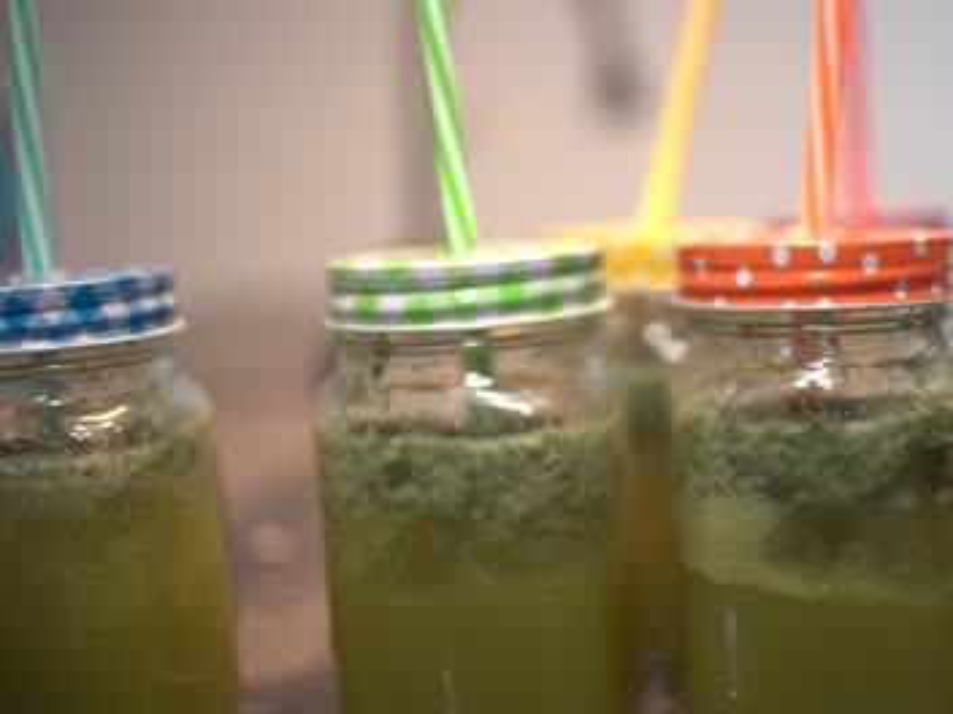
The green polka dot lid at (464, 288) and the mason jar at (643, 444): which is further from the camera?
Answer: the mason jar
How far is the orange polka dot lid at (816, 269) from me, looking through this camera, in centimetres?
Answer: 45.2cm
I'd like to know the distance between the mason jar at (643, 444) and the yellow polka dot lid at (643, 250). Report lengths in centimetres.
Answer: 6.0cm
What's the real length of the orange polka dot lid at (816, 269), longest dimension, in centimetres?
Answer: 6.9cm
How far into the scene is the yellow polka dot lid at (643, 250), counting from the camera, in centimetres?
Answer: 54.6cm
